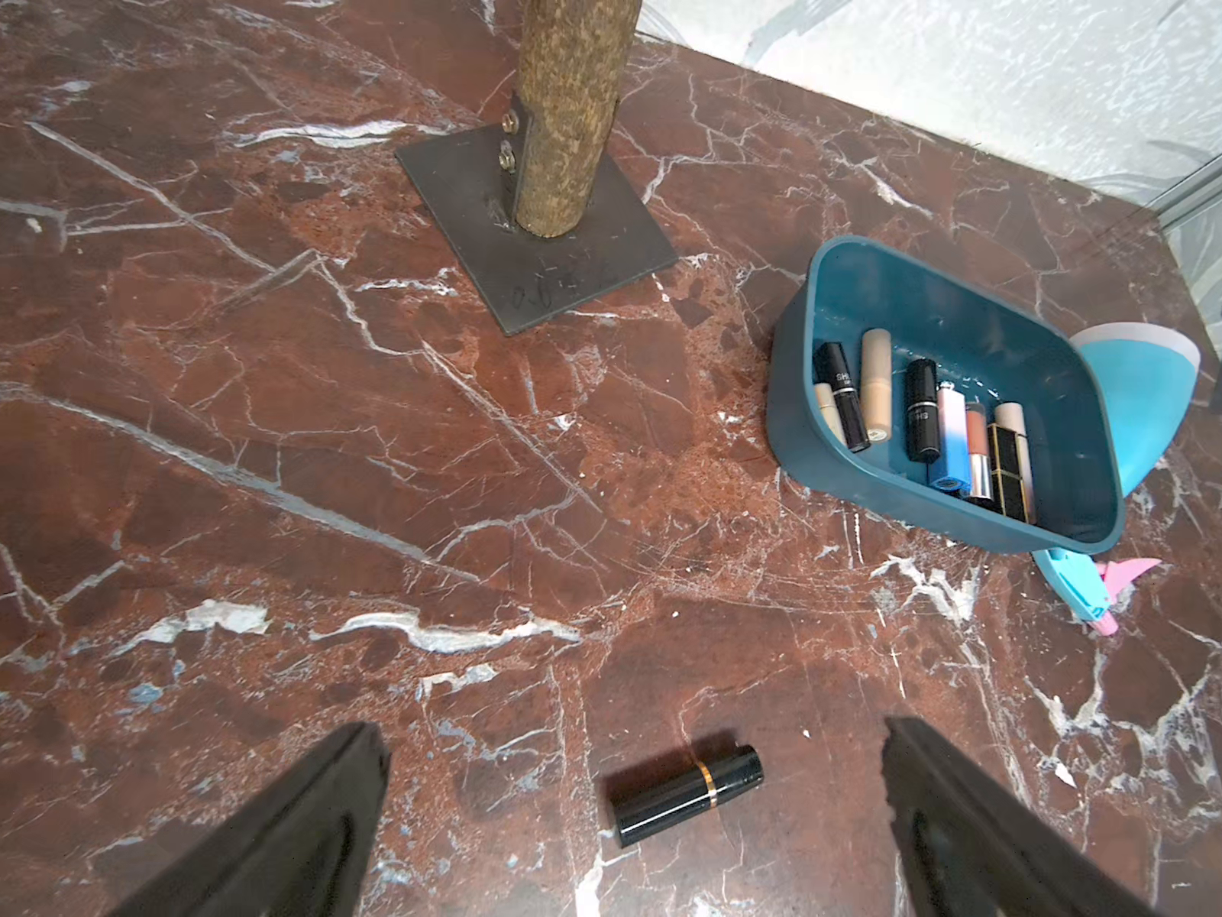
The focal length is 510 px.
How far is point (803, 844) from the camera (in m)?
0.271
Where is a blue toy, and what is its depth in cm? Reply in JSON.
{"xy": [1137, 398], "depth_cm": 37.5}
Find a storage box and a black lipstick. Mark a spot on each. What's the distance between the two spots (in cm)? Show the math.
Storage box: pixel (796, 412), depth ≈ 30.3 cm
Black lipstick: pixel (688, 793), depth ≈ 24.6 cm
Offset across the image ≈ 18.9 cm
Depth offset = 30.3 - 24.6 = 5.7 cm
Straight-line distance = √(offset across the image² + depth offset²) = √(18.9² + 5.7²) = 19.7 cm
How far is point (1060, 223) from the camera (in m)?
0.564
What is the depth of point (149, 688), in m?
0.215
